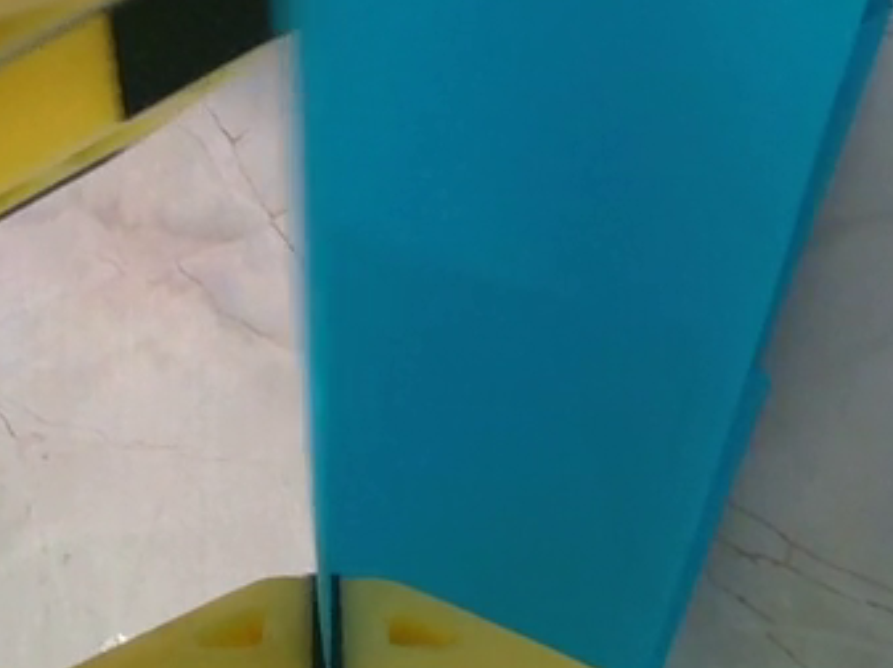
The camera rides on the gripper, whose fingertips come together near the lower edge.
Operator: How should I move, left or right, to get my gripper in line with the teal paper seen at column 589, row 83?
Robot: Right.
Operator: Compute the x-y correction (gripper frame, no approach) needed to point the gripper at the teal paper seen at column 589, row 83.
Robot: Right: 2.6 centimetres, up: 4.0 centimetres.
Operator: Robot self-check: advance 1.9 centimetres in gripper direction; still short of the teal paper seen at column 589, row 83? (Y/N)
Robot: Y.
